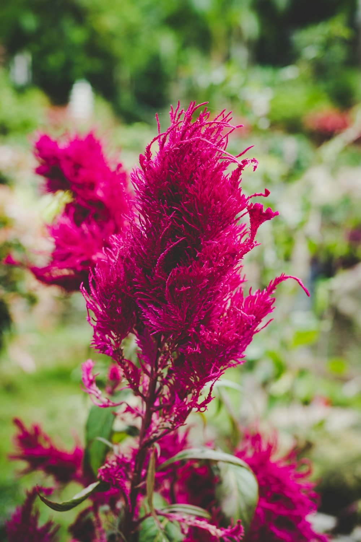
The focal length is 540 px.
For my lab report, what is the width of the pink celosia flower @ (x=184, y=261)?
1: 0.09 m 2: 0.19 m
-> 1: 0.09 m
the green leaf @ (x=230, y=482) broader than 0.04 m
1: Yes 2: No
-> 2: No
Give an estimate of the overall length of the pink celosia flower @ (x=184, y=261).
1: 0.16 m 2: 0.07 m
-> 1: 0.16 m
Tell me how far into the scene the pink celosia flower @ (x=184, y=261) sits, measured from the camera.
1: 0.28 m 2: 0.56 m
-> 1: 0.28 m
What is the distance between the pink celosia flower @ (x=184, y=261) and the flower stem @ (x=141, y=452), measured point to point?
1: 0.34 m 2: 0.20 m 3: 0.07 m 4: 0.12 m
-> 4: 0.12 m
